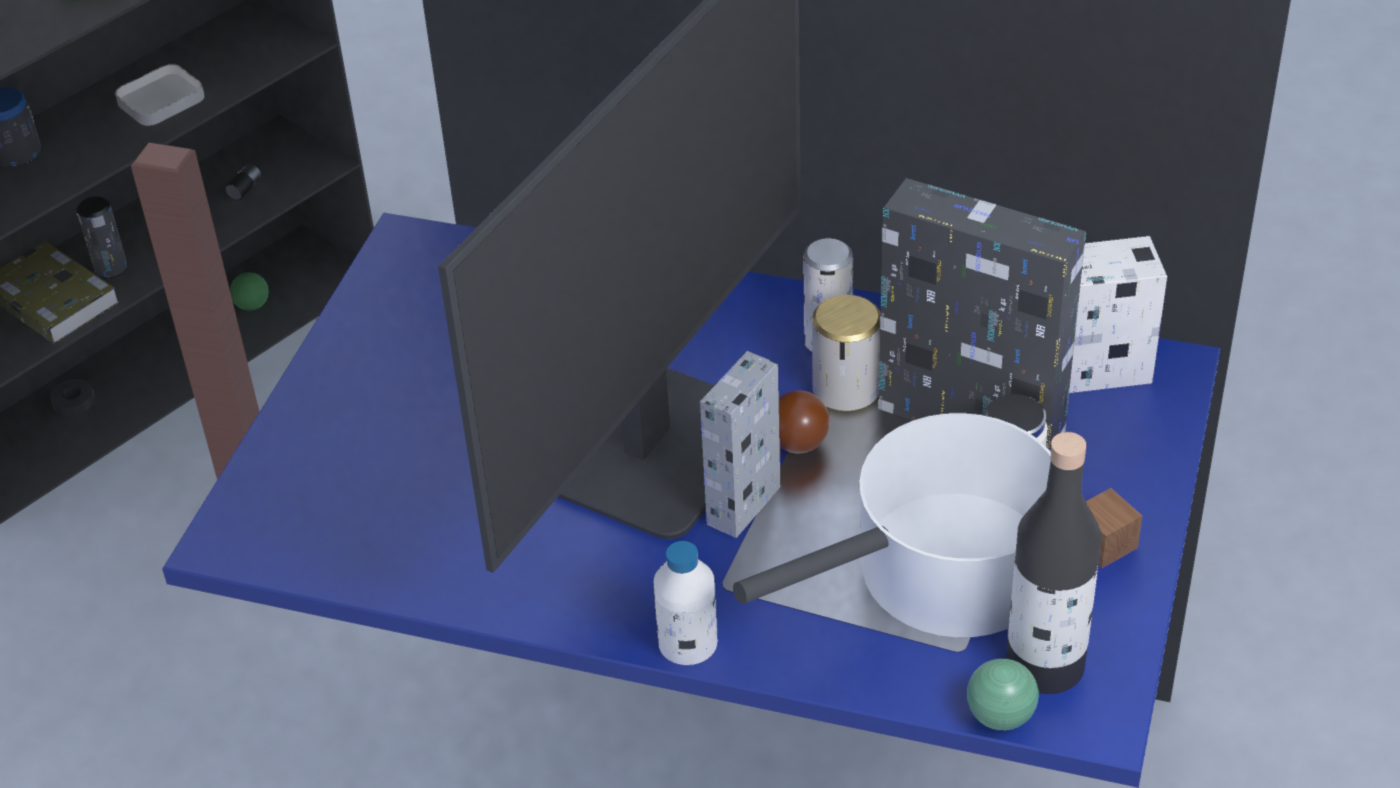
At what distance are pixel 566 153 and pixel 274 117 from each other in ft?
6.765

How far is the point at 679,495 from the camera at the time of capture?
231.2 centimetres

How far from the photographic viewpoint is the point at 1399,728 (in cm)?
316.2

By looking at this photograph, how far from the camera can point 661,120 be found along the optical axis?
210.1cm

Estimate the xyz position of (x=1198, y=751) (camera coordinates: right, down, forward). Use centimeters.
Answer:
(71.0, 50.9, 314.7)

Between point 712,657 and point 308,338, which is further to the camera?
point 308,338

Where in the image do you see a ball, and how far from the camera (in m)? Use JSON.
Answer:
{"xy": [1002, 694], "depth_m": 2.044}

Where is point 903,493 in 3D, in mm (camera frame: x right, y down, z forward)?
(210, 103, 2284)

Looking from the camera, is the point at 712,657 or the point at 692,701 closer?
the point at 712,657

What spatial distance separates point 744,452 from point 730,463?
0.021m

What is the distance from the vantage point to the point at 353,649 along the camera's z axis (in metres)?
3.346

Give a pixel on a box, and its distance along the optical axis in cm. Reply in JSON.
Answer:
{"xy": [975, 306], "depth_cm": 223.5}

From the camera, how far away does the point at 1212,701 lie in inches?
126.40

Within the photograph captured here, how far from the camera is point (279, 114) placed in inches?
153.85

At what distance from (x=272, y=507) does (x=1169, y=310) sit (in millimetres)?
1119

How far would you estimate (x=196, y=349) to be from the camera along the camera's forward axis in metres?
3.258

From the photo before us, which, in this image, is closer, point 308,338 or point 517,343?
point 517,343

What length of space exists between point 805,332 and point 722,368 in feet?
0.331

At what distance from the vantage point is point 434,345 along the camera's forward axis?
8.239ft
